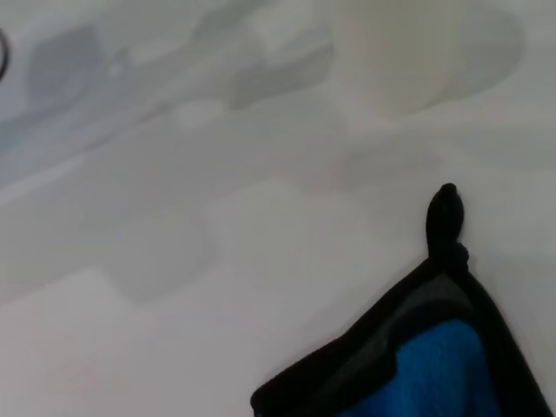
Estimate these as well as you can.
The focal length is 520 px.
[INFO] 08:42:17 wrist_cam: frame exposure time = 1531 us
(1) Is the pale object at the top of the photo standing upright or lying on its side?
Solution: Upright
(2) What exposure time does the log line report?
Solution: 1531 us
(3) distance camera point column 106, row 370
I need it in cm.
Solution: 23.7
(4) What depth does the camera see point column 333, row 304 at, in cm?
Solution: 22.3
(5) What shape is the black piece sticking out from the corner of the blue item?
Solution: A small loop
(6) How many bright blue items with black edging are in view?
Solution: There is one.
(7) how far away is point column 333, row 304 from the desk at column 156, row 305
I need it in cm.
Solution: 8.4
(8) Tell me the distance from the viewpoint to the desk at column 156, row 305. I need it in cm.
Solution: 24.7
